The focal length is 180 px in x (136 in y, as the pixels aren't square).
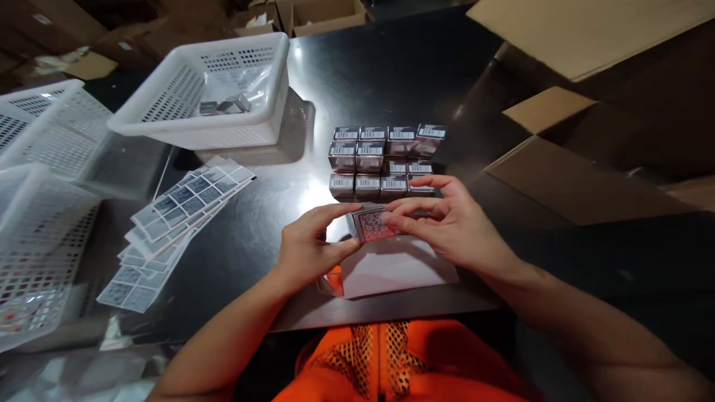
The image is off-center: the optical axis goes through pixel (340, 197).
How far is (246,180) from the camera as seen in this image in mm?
378

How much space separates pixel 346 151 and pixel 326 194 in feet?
0.42

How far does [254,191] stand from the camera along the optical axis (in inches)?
14.57

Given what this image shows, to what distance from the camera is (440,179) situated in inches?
6.98

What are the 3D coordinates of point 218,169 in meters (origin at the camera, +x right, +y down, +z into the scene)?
(-0.282, -0.086, 0.406)

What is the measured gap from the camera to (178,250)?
0.33 m

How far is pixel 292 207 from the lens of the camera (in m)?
0.34

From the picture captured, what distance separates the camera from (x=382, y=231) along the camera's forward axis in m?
0.19

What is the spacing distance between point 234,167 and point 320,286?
1.211 feet

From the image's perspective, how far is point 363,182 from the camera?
290mm

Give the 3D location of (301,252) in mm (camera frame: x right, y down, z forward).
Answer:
(-40, 75, 181)

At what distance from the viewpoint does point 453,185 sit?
17.1 centimetres

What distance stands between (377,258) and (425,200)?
0.392 feet

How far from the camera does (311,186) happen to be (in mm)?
366

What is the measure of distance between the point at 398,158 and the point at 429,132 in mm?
68

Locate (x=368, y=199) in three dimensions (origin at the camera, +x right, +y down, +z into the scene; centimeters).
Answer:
(5.5, 0.4, 34.0)

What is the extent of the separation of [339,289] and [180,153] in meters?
0.58
